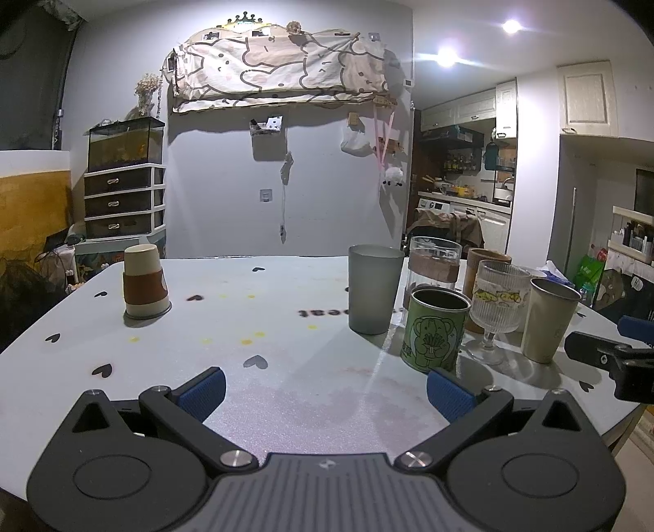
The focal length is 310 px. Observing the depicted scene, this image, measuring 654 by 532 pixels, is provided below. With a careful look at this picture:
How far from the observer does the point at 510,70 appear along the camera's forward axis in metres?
1.385

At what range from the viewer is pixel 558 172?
4.386ft

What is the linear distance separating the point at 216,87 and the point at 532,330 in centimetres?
135.4

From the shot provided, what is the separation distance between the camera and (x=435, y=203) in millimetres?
2932

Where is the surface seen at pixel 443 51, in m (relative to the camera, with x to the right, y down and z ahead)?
(0.793, -1.662, 1.437)

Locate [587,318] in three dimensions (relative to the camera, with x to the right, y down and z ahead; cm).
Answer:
(57.2, 4.5, 48.1)

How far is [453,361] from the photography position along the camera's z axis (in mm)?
331

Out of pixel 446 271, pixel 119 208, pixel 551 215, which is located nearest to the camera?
pixel 446 271

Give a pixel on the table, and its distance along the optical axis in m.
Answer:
(286,327), 0.417 m

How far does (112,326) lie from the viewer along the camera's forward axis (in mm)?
376

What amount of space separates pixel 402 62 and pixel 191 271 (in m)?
1.332

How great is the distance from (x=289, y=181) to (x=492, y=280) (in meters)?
1.114

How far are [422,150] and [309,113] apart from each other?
2.586 m

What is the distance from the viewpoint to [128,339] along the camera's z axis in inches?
13.71

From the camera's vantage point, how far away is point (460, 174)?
306.7cm

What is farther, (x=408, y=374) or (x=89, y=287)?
(x=89, y=287)

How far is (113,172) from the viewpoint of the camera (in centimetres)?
88.9

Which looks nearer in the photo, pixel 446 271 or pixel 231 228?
pixel 446 271
